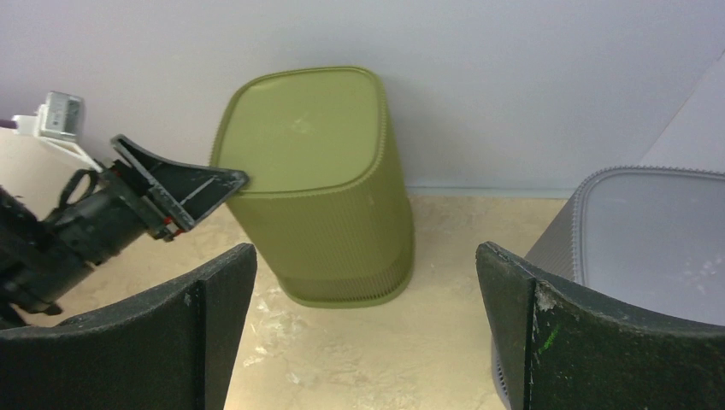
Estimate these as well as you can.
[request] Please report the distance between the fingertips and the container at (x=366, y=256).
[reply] The container lies roughly 32.8 centimeters from the fingertips.
